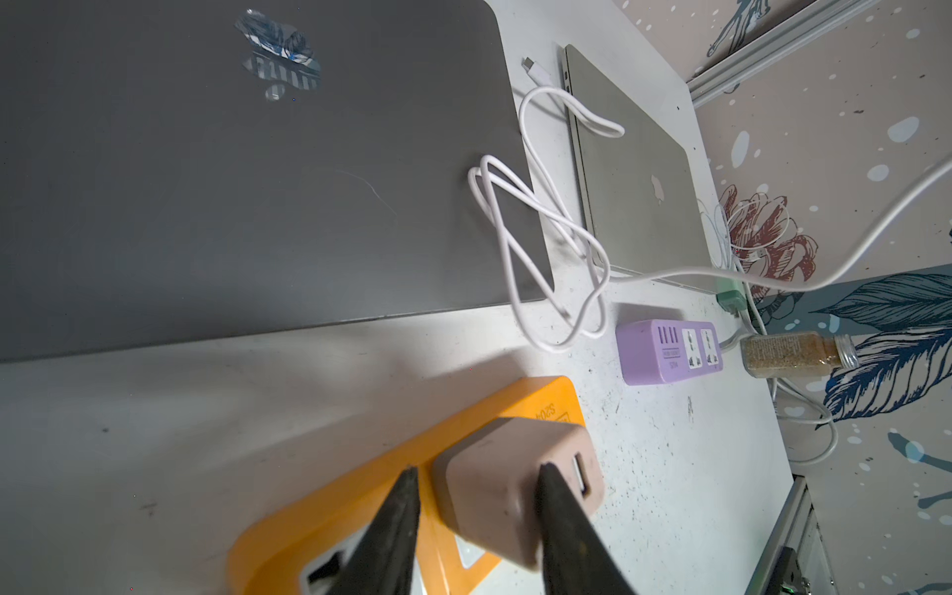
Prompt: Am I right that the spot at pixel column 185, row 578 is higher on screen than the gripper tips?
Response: no

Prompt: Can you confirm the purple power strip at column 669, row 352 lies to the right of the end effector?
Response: yes

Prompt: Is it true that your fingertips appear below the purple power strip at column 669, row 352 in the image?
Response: yes

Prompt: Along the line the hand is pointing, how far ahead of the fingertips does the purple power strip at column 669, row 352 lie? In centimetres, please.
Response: ~16.2 cm

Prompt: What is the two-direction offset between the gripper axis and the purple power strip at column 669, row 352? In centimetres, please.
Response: right 16.2 cm; down 7.8 cm

